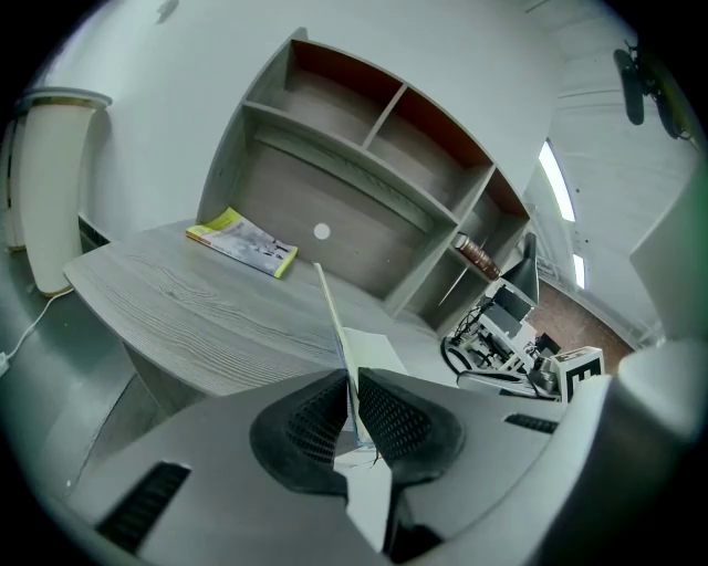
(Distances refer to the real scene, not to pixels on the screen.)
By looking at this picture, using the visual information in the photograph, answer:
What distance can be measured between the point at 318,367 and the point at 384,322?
0.279 m

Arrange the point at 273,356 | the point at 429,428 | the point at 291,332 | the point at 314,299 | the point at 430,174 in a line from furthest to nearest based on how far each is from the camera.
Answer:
the point at 430,174, the point at 314,299, the point at 291,332, the point at 273,356, the point at 429,428

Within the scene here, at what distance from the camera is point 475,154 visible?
0.340m

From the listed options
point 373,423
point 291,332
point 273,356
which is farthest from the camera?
point 291,332

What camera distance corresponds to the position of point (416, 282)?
473 millimetres

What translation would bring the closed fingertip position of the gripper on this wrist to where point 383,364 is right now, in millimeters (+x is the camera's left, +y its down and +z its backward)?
(-50, 107, -201)

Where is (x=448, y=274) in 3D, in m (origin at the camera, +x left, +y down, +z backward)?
(-0.380, -0.037, -0.621)

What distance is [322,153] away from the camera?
389mm

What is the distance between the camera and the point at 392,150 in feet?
1.366

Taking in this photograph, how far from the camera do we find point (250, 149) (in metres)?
0.362

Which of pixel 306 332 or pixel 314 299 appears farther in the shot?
pixel 314 299

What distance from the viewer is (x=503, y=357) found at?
2087mm

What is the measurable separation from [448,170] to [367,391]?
63.6 cm

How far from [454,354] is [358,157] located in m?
0.677

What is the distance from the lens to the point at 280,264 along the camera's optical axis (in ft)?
1.294

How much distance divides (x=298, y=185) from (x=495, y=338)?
135.72 inches

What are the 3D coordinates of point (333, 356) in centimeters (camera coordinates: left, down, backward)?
(3.5, 12.1, -26.3)

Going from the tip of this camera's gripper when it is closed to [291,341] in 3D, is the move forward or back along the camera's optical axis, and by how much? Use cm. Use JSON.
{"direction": "forward", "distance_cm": 13.5}

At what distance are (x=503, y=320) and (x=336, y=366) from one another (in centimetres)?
261.2

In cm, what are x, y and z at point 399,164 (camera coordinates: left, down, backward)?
(-13.9, -36.5, -43.5)

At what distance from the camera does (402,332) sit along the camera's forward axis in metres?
0.471

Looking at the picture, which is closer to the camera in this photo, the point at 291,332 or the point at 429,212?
the point at 291,332

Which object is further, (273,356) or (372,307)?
(372,307)

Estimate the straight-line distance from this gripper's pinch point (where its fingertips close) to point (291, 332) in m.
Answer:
0.189

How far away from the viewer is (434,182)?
1.515ft

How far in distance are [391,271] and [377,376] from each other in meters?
0.516

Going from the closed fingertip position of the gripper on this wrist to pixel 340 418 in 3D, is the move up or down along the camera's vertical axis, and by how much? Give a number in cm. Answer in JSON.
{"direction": "down", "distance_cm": 3.7}
